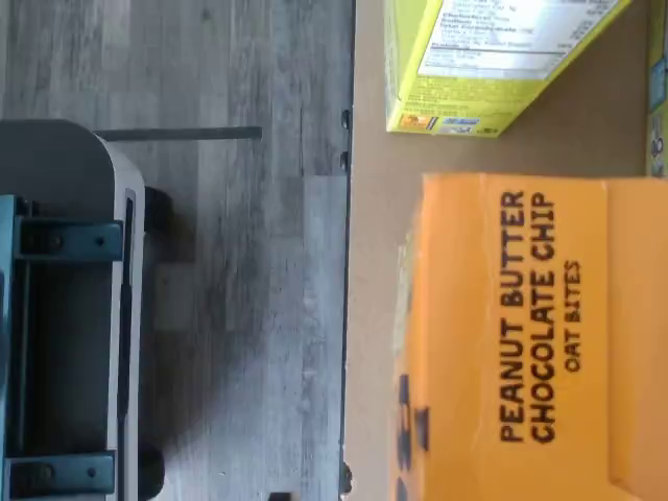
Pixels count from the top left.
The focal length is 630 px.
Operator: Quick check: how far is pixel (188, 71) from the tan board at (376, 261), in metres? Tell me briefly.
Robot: Just about 0.859 meters.
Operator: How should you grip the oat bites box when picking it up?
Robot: Gently, without crushing the cardboard
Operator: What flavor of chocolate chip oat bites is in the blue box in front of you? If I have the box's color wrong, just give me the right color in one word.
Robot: Orange
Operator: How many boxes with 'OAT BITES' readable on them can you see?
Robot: Just one
